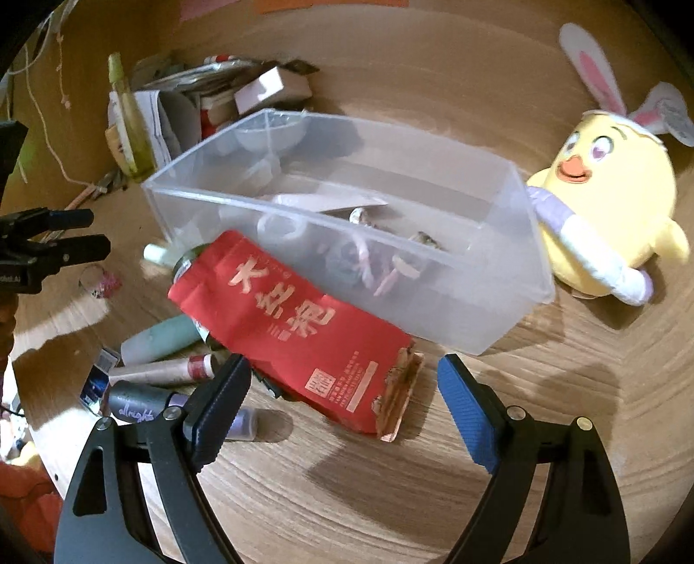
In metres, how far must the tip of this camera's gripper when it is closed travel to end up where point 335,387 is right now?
0.017

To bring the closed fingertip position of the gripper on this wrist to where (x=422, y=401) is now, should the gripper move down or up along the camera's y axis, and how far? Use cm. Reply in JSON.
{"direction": "down", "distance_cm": 2.8}

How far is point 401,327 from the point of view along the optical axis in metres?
0.162

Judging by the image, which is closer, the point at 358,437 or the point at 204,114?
the point at 358,437

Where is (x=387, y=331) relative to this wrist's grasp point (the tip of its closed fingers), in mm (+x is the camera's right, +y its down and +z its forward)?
(22, -14, 5)

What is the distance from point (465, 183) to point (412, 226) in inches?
2.73

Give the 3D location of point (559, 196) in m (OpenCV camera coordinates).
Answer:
(0.175, -0.074, 0.153)

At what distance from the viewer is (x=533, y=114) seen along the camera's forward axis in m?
0.192

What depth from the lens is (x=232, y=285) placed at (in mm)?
128

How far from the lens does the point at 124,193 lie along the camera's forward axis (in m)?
0.283

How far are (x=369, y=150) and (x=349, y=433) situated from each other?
0.769ft

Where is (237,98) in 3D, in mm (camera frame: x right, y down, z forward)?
(-131, -238, 253)

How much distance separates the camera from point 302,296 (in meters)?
0.141

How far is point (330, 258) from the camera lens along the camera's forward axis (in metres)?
0.135

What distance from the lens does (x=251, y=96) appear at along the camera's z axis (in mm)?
248

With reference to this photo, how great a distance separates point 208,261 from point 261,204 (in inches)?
1.63

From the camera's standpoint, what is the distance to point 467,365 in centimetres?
15.2

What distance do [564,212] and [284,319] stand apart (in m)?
0.198

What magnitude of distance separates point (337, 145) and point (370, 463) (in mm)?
263

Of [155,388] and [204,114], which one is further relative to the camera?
[204,114]

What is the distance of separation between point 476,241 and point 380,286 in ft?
0.470

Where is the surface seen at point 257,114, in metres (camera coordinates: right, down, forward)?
(-0.086, -0.177, 0.221)

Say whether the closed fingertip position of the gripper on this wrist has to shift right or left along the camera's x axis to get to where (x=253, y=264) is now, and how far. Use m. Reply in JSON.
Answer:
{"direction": "left", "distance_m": 0.048}

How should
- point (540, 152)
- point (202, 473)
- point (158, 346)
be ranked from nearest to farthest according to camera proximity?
point (202, 473)
point (158, 346)
point (540, 152)

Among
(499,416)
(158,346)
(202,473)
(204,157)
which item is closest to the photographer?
(499,416)

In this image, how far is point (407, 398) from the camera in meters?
0.125

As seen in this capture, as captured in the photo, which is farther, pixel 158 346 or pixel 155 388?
pixel 158 346
